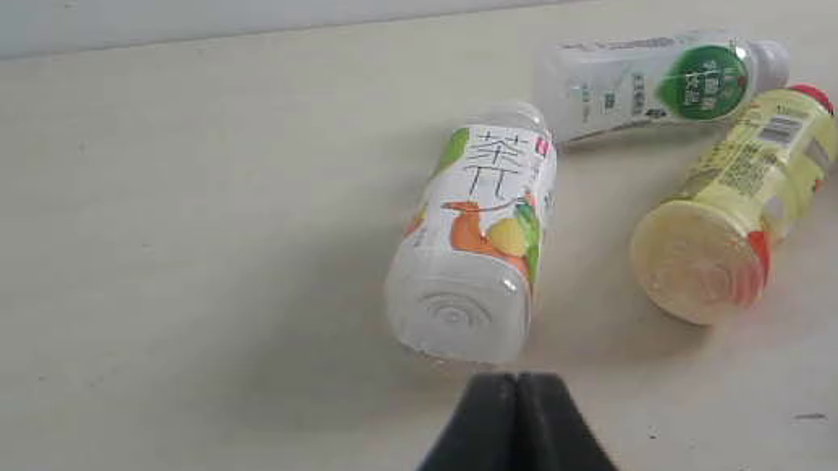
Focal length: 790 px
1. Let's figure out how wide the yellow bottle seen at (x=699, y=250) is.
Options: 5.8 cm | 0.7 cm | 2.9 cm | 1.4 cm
5.8 cm
